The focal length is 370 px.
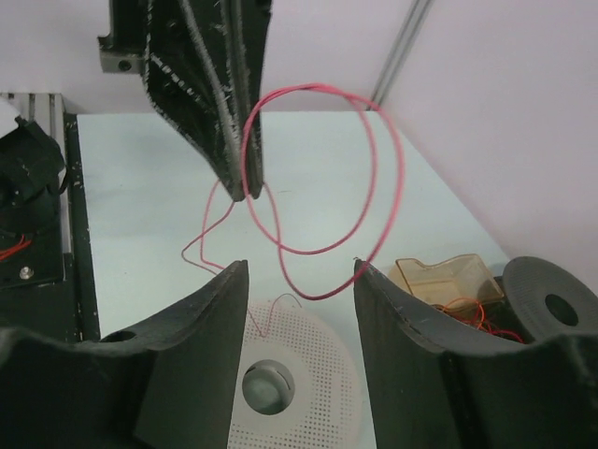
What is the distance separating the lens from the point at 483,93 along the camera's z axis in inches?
28.19

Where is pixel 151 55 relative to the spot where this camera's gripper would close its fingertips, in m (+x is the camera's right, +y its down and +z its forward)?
(-0.068, -0.095, 0.017)

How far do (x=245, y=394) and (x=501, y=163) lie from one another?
24.74 inches

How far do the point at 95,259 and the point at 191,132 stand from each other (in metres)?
0.386

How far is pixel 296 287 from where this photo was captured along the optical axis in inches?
21.12

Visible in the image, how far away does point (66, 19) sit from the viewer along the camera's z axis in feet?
1.945

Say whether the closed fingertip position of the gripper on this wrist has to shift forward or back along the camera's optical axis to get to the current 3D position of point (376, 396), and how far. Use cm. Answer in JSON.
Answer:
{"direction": "back", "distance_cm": 4.1}

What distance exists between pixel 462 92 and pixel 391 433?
2.642 ft

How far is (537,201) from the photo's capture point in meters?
0.656

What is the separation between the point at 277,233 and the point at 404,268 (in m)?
0.206

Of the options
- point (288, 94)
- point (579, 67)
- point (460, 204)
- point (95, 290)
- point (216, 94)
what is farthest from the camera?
point (288, 94)

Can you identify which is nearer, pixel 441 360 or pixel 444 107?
pixel 441 360

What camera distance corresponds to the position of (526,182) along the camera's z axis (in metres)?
0.669

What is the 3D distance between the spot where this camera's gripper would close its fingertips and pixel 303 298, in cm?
38.8

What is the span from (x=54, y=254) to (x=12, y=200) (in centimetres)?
9.0

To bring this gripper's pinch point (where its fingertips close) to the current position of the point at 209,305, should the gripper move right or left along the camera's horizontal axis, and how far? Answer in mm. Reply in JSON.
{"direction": "left", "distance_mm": 23}

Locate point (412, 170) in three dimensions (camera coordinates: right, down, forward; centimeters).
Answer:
(24.4, -12.5, 81.3)

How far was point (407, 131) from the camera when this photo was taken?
90.8 centimetres

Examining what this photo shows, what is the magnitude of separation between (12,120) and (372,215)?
538mm

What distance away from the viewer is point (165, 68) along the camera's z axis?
0.169 metres

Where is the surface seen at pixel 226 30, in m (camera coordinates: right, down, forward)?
(-0.031, -0.080, 0.148)

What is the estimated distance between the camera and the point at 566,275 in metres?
0.610

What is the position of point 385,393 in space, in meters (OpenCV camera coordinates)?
(0.022, 0.044, 0.096)

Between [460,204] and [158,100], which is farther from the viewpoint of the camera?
[460,204]

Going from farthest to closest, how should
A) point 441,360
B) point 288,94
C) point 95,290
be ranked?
1. point 288,94
2. point 95,290
3. point 441,360

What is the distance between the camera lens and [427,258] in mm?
647
